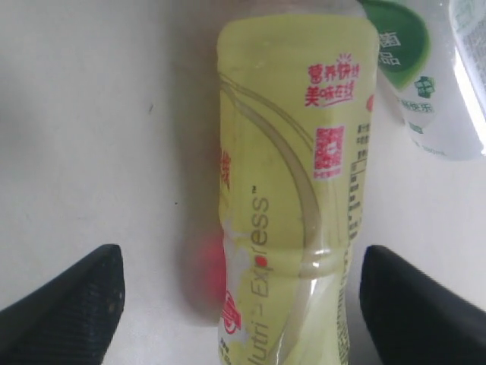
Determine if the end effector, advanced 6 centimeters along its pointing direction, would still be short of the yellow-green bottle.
no

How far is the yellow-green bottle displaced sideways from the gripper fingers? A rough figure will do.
2 centimeters to the right

